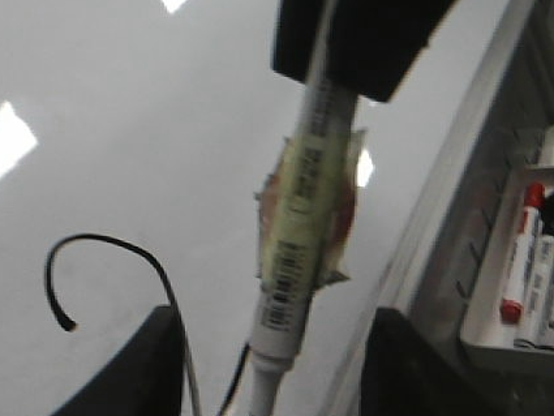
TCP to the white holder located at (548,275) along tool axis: 31 centimetres
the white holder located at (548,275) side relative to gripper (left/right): right
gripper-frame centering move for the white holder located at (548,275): 20 centimetres right, then 16 centimetres down
